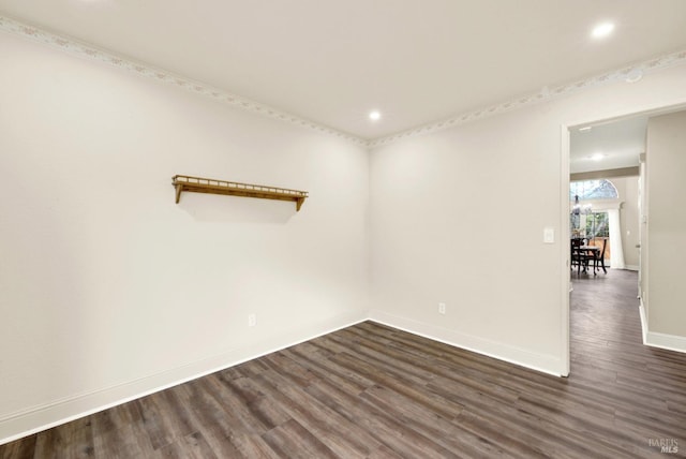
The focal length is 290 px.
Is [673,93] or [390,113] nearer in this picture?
[673,93]

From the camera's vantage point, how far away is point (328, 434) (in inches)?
72.2

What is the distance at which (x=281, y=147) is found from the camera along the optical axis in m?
3.16

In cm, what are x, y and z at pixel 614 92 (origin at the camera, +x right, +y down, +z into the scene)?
(217, -109, 230)

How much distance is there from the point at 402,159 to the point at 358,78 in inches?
58.1

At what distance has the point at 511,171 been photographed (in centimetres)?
282

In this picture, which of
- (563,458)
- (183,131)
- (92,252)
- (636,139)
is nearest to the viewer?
(563,458)

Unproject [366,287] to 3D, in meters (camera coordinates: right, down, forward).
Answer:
(0.33, 0.84, 4.15)

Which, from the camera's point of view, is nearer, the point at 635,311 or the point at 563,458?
the point at 563,458

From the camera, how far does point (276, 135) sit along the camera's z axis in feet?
10.2

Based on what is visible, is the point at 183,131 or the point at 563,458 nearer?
the point at 563,458

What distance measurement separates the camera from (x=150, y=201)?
7.54 ft

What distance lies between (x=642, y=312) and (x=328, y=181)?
15.4 feet

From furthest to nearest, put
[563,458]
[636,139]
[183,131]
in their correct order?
[636,139]
[183,131]
[563,458]

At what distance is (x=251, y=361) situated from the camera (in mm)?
2828

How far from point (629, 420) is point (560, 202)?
1629 mm

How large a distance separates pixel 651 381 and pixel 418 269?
2.15 meters

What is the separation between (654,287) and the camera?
3221 millimetres

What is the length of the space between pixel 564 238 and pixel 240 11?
9.78 ft

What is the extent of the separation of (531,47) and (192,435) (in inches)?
135

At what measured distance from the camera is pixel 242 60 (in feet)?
7.24

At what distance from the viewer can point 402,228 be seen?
3752 millimetres

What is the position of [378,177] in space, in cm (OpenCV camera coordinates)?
(50, -73, 403)
